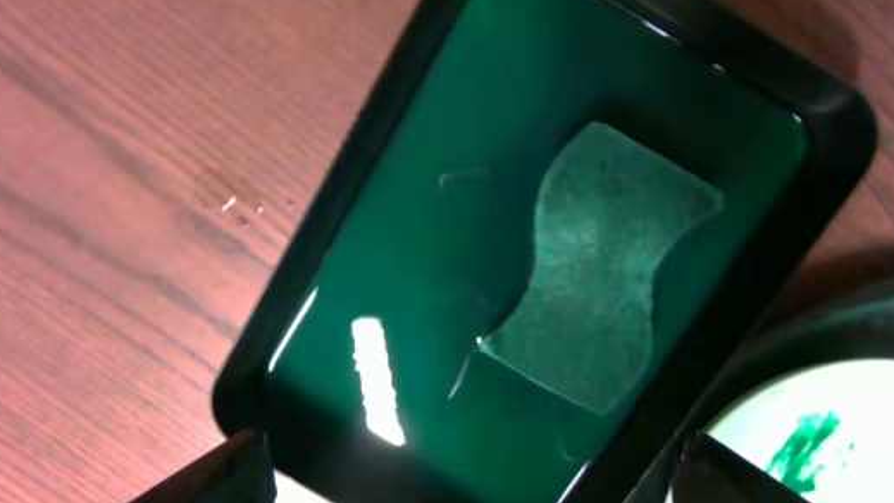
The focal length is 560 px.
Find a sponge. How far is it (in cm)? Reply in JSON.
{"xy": [620, 202], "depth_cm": 24.5}
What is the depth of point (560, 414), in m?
0.29
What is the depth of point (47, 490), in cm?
31.7
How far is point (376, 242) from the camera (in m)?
0.28
